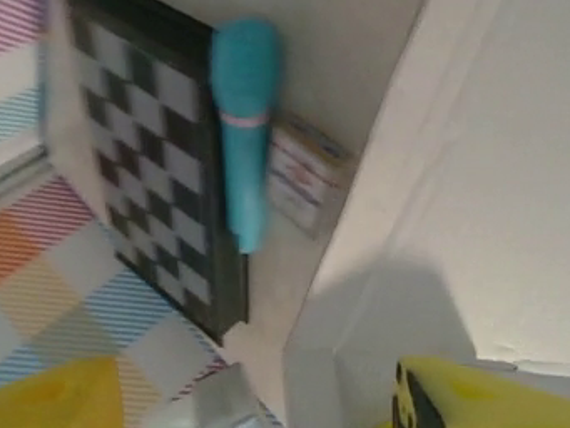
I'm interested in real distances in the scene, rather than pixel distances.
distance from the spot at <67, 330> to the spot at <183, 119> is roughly 46.4 cm
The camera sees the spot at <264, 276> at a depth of 64.6 cm.
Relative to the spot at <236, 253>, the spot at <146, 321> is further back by 27.6 cm.
